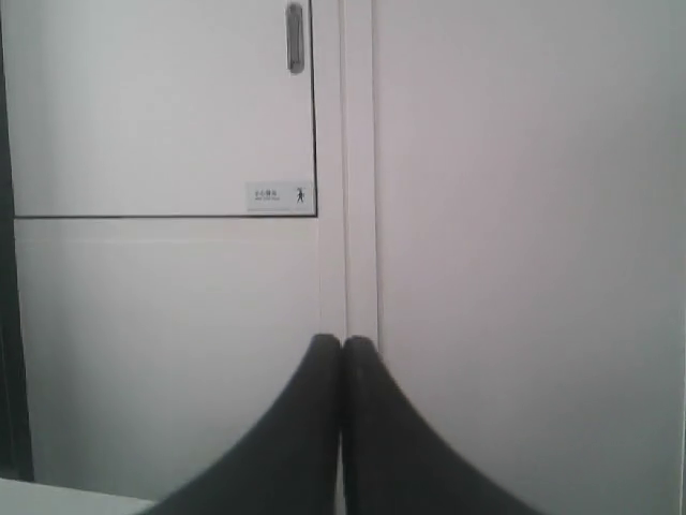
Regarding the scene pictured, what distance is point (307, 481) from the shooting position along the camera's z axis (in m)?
0.06

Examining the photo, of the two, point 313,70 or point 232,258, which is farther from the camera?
point 232,258

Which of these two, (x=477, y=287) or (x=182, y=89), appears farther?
(x=182, y=89)

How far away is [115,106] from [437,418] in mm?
972

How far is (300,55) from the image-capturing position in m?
1.08

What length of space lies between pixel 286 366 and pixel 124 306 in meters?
0.41

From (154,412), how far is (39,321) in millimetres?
369

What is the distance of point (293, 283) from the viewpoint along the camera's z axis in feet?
3.69

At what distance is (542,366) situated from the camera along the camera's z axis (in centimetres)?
100.2

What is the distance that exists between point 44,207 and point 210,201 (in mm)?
434

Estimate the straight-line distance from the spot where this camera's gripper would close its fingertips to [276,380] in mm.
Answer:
1080

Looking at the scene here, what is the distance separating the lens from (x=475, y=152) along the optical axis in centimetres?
100.3

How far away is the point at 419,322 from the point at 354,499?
39.51 inches

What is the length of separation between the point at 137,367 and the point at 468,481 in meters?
1.30

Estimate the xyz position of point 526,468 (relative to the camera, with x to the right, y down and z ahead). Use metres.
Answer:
(0.356, 0.449, 1.026)

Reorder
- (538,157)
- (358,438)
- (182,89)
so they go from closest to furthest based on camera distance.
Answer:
1. (358,438)
2. (538,157)
3. (182,89)

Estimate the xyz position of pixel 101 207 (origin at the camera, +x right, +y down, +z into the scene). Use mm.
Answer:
(-556, -62, 1231)

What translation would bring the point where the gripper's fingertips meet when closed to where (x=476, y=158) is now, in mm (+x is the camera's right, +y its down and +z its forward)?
(256, -176, 883)

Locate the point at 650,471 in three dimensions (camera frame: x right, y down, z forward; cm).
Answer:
(56.1, 43.1, 96.8)

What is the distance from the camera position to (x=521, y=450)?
1.02m

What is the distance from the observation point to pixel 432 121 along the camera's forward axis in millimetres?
1019

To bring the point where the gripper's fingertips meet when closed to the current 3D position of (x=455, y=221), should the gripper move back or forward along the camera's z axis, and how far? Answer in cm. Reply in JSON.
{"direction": "forward", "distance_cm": 90.3}

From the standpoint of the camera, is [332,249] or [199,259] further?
[199,259]

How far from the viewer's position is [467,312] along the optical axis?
3.383 ft

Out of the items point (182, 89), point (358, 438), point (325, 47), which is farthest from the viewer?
point (182, 89)

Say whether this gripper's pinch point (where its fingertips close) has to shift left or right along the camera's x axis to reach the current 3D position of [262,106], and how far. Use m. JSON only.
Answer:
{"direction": "left", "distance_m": 0.166}

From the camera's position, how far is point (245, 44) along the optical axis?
1.11 meters
